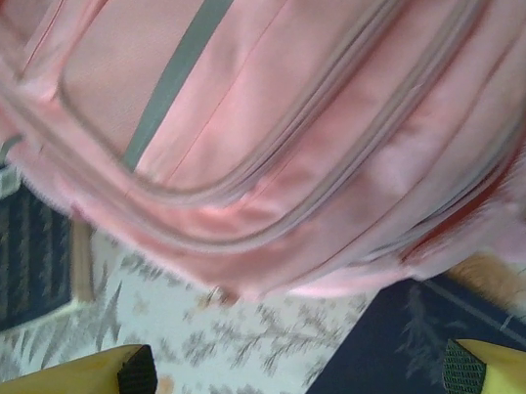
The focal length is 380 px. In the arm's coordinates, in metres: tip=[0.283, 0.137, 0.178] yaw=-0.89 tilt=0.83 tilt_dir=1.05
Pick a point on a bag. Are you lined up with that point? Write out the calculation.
Bag: pixel (307, 137)
Where the gripper would land if it went straight down: (386, 348)
Error right in the picture ≈ -0.016 m
Error up in the picture ≈ 0.095 m
Picture right, in the arm's axes = (cos(yaw), sin(yaw)) = (cos(-0.89), sin(-0.89)) = (0.629, -0.777)
Picture up, in the arm's axes = (-sin(yaw), cos(yaw)) = (0.777, 0.629)
Move = error right · picture right + error up · picture up = -0.016 · (0.629, -0.777) + 0.095 · (0.777, 0.629) = (0.064, 0.072) m
Goal = tip + move = (0.283, 0.137) + (0.064, 0.072) = (0.347, 0.209) m
Length of the move = √(0.064² + 0.072²) = 0.096 m
Lined up (within 0.02 m)? 0.096 ≥ 0.02, so no
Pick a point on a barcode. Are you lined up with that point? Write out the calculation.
Barcode: pixel (8, 180)
Where the gripper would land if it went straight down: (386, 348)
Error right in the picture ≈ -0.383 m
Error up in the picture ≈ 0.170 m
Picture right, in the arm's axes = (cos(yaw), sin(yaw)) = (cos(-0.89), sin(-0.89)) = (0.629, -0.777)
Picture up, in the arm's axes = (-sin(yaw), cos(yaw)) = (0.777, 0.629)
Move = error right · picture right + error up · picture up = -0.383 · (0.629, -0.777) + 0.170 · (0.777, 0.629) = (-0.109, 0.405) m
Goal = tip + move = (0.283, 0.137) + (-0.109, 0.405) = (0.174, 0.542) m
Length of the move = √((-0.109)² + 0.405²) = 0.419 m
Lined up (within 0.02 m)? 0.419 ≥ 0.02, so no
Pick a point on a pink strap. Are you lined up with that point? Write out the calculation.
Pink strap: pixel (522, 243)
Where the gripper would land if it went straight down: (386, 348)
Error right in the picture ≈ 0.083 m
Error up in the picture ≈ 0.058 m
Picture right, in the arm's axes = (cos(yaw), sin(yaw)) = (cos(-0.89), sin(-0.89)) = (0.629, -0.777)
Picture up, in the arm's axes = (-sin(yaw), cos(yaw)) = (0.777, 0.629)
Move = error right · picture right + error up · picture up = 0.083 · (0.629, -0.777) + 0.058 · (0.777, 0.629) = (0.097, -0.028) m
Goal = tip + move = (0.283, 0.137) + (0.097, -0.028) = (0.380, 0.109) m
Length of the move = √(0.097² + (-0.028)²) = 0.101 m
Lined up (within 0.02 m)? 0.101 ≥ 0.02, so no
